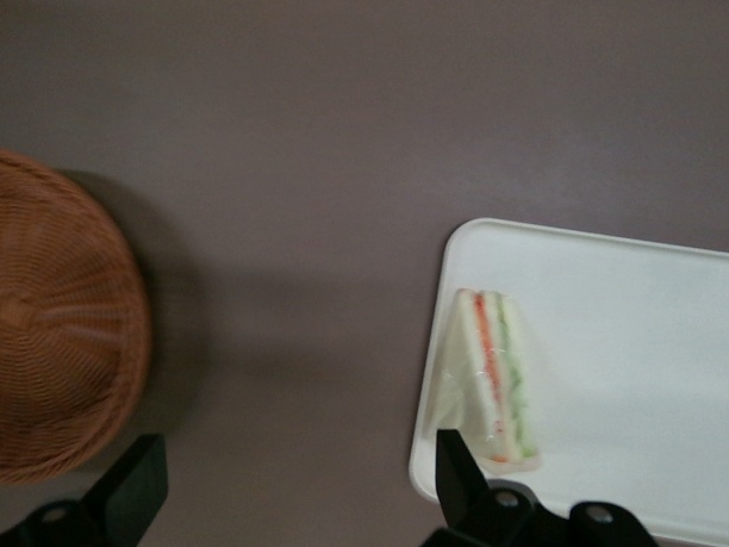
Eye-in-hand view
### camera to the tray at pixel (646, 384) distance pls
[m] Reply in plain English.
Relative to the camera, the tray at pixel (646, 384) sits at a depth of 0.421 metres.

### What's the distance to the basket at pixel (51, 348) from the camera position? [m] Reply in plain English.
The camera sees the basket at pixel (51, 348) at a depth of 0.439 metres.

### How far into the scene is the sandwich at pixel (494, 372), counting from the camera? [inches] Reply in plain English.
The estimated depth of the sandwich at pixel (494, 372) from the camera is 15.9 inches.

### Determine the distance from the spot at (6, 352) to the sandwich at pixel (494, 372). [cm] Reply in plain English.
Measured point to point, the spot at (6, 352) and the sandwich at pixel (494, 372) are 46.2 centimetres apart.

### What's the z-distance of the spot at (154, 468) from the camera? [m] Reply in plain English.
The estimated depth of the spot at (154, 468) from the camera is 0.134 metres.

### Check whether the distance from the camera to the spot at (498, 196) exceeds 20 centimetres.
Yes

